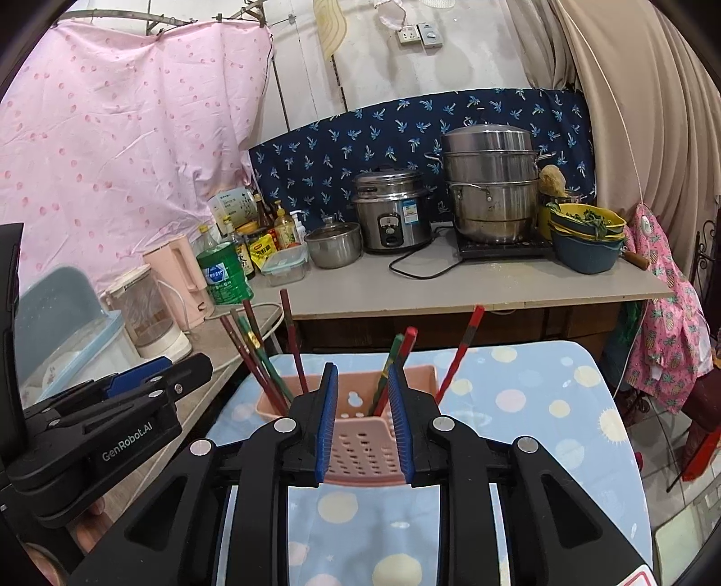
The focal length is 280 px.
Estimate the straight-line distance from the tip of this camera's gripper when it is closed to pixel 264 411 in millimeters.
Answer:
199

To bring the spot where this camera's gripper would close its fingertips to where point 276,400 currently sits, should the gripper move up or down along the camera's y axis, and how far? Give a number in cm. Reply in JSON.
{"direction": "down", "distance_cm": 7.3}

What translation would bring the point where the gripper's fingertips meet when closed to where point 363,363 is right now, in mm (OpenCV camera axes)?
(1, 78, 391)

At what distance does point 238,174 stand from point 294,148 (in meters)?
0.276

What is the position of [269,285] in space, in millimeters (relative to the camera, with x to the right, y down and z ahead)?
(-306, -58, 884)

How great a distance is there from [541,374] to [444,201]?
82.4cm

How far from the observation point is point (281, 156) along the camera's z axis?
3.479 feet

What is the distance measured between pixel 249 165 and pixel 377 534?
1.351 metres

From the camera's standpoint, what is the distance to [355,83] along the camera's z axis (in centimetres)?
91.5

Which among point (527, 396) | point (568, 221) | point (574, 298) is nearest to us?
point (527, 396)

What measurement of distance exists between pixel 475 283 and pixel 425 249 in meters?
0.296

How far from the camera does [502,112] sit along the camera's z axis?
758mm

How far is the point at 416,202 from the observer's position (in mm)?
811

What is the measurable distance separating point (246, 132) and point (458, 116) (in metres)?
0.881

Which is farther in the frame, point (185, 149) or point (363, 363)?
point (185, 149)

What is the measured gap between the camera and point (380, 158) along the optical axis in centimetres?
98.1

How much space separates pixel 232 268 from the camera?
2.425ft

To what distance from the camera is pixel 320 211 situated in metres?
1.210

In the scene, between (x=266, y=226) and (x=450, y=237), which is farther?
(x=266, y=226)

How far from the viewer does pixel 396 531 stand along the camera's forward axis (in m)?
0.237

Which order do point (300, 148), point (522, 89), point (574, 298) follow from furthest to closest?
point (300, 148) → point (522, 89) → point (574, 298)

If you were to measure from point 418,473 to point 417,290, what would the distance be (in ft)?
2.018

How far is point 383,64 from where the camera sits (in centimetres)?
84.5

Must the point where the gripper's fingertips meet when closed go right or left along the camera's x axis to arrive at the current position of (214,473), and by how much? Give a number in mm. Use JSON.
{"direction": "left", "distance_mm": 41}

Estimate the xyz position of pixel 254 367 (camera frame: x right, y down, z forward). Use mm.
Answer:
(-118, 70, 286)

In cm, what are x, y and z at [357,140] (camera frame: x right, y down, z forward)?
(-2.0, -63.2, 95.9)

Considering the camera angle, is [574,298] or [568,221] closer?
[574,298]
